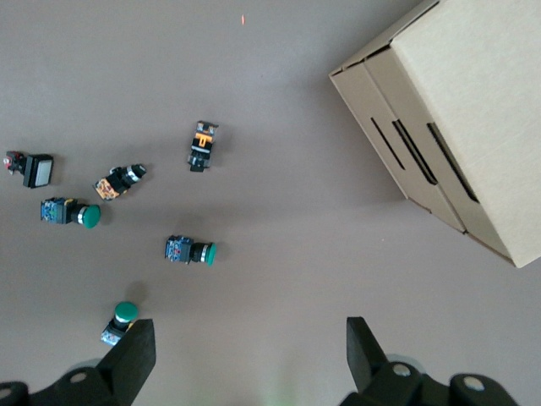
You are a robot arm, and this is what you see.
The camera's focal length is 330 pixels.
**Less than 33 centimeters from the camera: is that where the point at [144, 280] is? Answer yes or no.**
No.

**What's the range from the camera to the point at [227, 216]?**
Approximately 54.8 centimeters.

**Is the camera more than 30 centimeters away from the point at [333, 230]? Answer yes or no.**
Yes.

